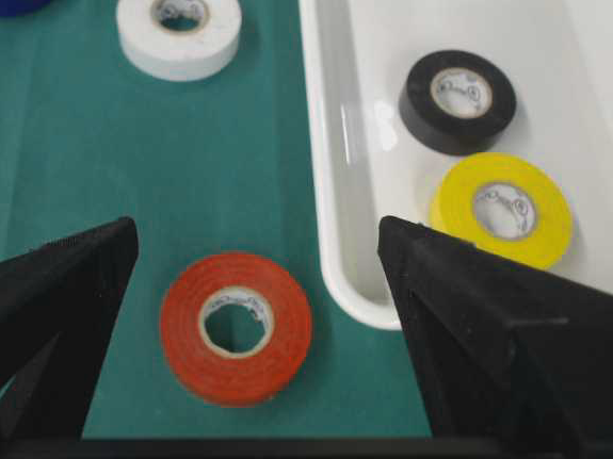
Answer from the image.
Across, is the red roll bigger than 10cm?
Answer: nope
The red roll and the yellow tape: which one is nearer to the camera?
Answer: the red roll
